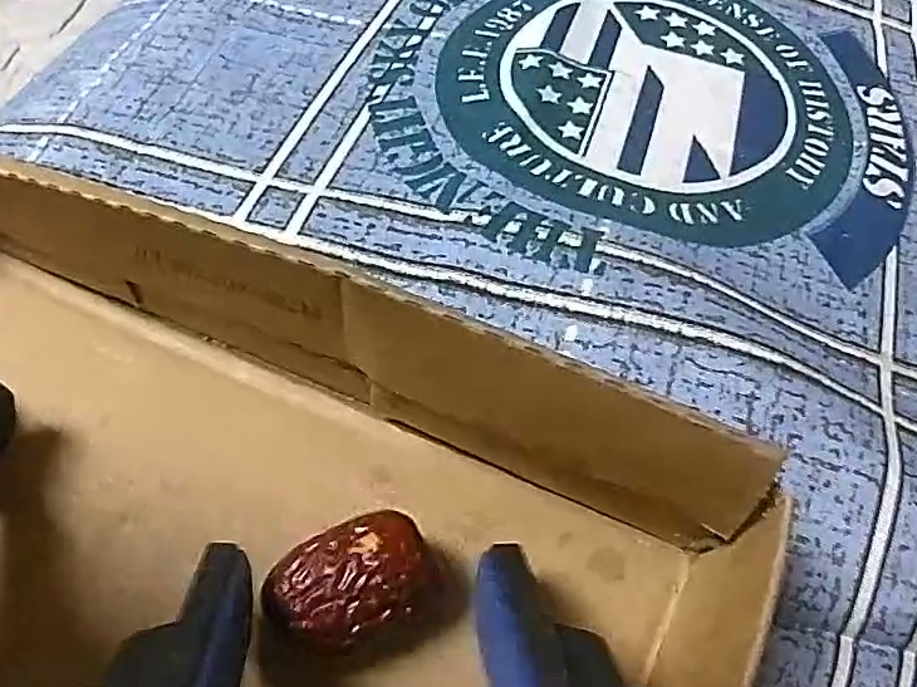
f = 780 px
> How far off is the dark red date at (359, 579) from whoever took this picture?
11.5 cm.
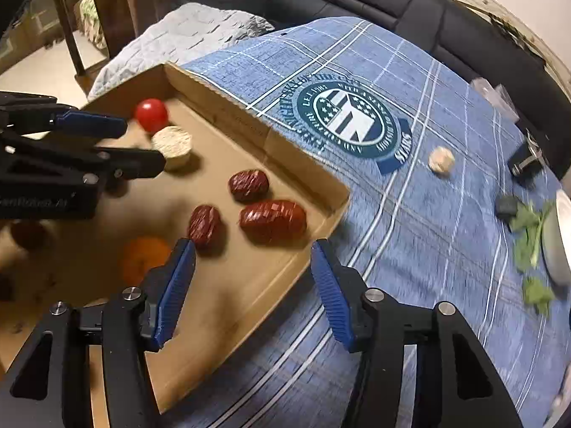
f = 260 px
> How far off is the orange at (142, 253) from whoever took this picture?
13.0 cm.
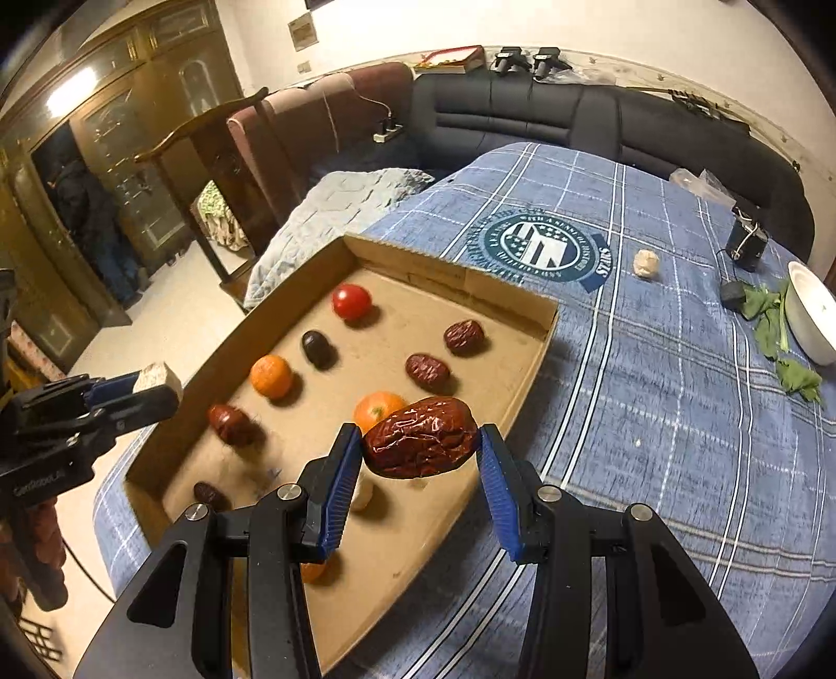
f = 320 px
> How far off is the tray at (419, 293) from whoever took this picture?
26.7 cm.
